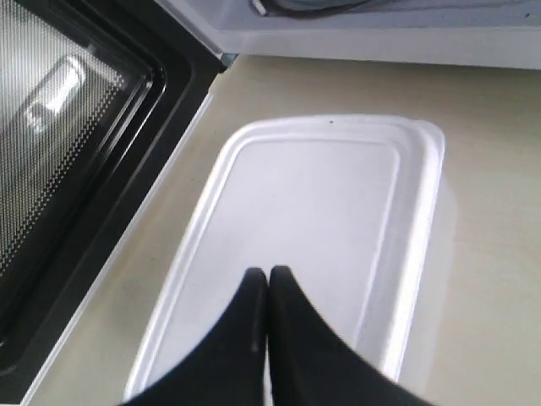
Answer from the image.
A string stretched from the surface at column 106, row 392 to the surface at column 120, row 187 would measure 16 centimetres.
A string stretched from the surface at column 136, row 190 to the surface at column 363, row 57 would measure 21 centimetres.
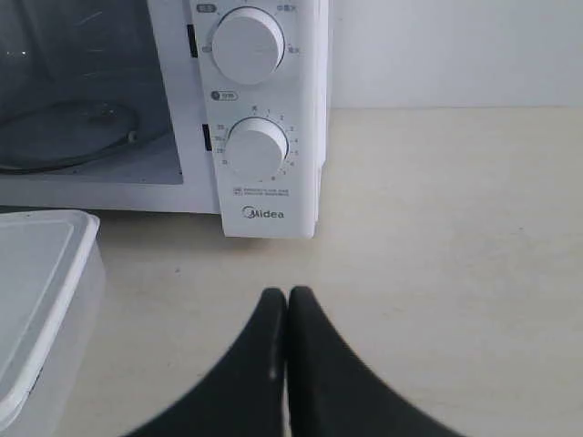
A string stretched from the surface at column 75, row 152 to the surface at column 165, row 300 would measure 21 centimetres.
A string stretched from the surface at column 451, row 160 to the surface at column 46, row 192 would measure 43 centimetres.
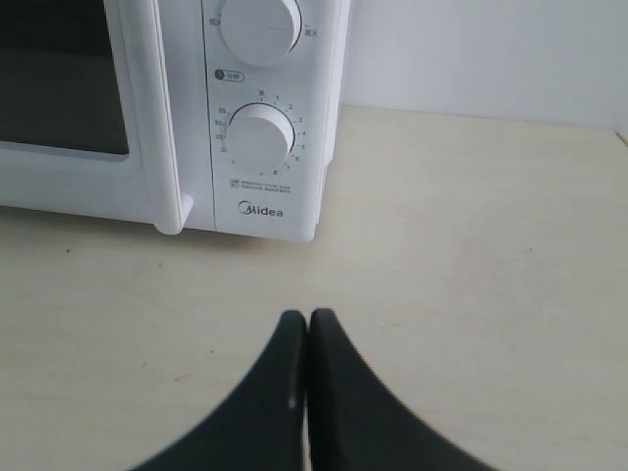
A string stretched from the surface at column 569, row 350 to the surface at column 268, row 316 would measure 21 centimetres.
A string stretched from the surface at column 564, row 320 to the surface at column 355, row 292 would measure 16 centimetres.
